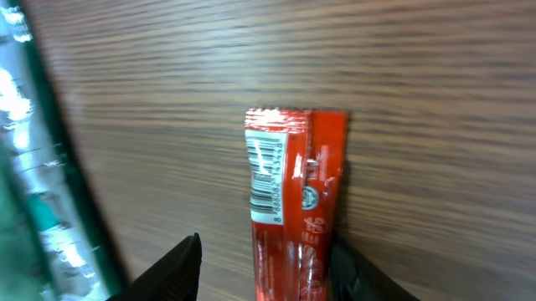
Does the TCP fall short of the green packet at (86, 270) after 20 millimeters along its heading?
Yes

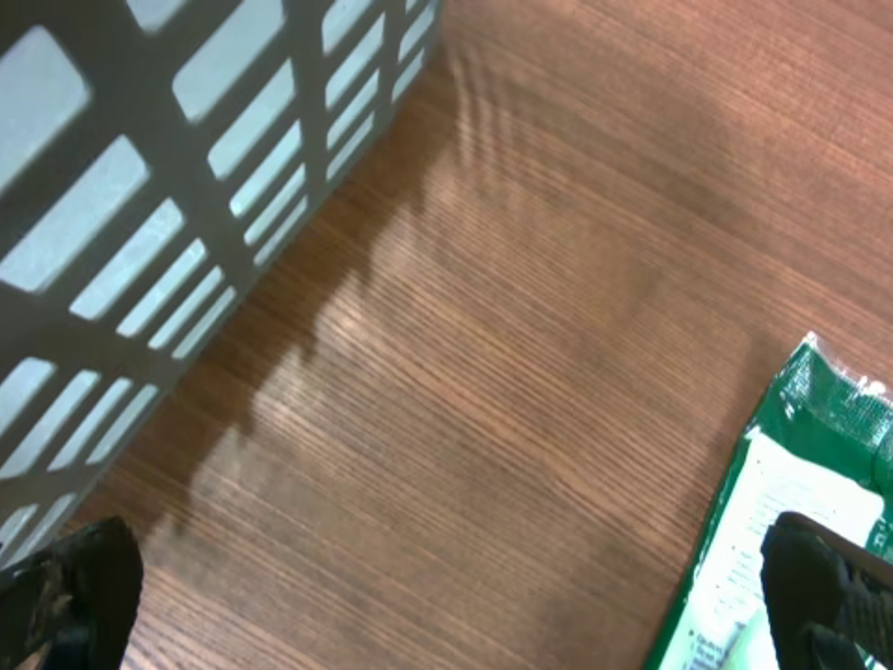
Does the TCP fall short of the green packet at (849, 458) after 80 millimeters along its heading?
Yes

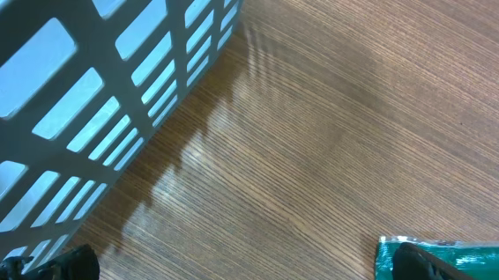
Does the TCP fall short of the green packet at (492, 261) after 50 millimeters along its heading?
Yes

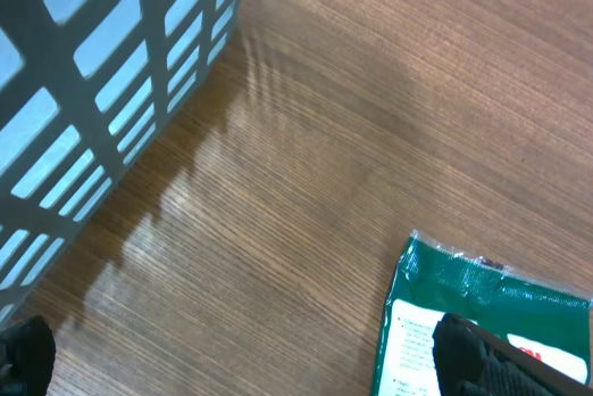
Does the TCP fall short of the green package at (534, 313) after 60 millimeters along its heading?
Yes

